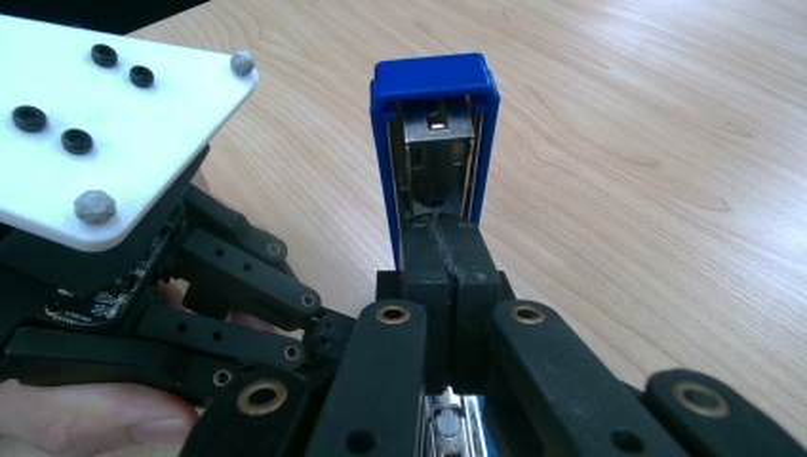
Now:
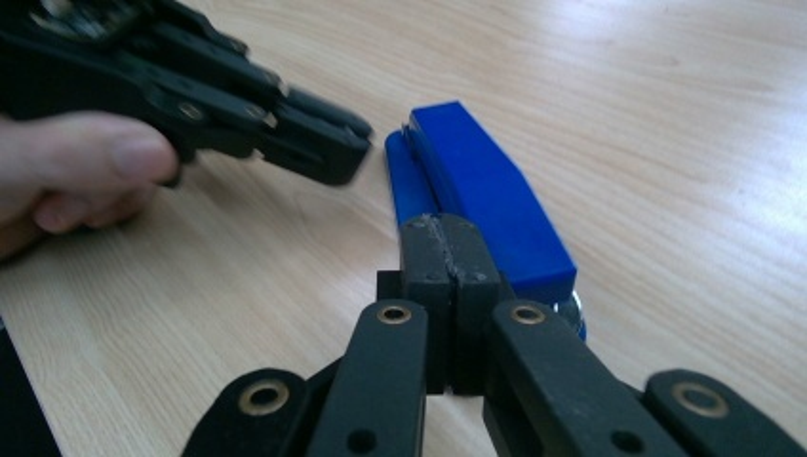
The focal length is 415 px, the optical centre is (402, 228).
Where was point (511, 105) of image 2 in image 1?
[526, 245]
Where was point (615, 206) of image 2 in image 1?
hidden
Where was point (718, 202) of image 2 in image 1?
hidden
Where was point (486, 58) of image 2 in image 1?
[509, 167]
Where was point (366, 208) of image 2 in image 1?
hidden
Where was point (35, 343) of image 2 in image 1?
out of view
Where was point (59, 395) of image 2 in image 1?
out of view
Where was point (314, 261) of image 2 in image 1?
hidden
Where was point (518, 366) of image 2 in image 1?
on the gripper
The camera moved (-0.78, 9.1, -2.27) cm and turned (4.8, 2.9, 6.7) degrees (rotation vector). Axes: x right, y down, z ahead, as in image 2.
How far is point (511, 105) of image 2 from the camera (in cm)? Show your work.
In image 1: (526, 245)
Lens distortion: small
With the camera's turn undone = (526, 245) rotated by (-4.8, -2.9, -6.7) degrees = (507, 266)
Disparity in y = 266 - 105 = 161 px
Pixels from centre = 266 - 228 = 38 px
Depth = (focal length * move down - pixels from centre * move ahead) / disparity = (415 * 9.1 - 38 * (-2.27)) / 161 = (3776.5 - (-86.26)) / 161 = 3862.76 / 161 = 24.0 cm
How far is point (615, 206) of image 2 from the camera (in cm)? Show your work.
In image 1: hidden, so can't triangulate
Estimated depth ≈ 18.6 cm
